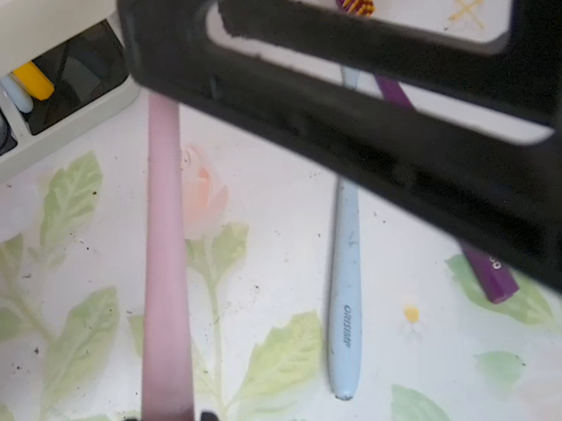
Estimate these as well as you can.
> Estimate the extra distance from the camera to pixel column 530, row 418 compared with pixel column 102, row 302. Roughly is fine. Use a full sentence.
The range offset of pixel column 530, row 418 beyond pixel column 102, row 302 is 0.04 m.
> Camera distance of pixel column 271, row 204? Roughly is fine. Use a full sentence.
The camera sees pixel column 271, row 204 at a depth of 0.26 m.
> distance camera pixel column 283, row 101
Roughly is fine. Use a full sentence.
The camera's distance to pixel column 283, row 101 comes out to 0.07 m.
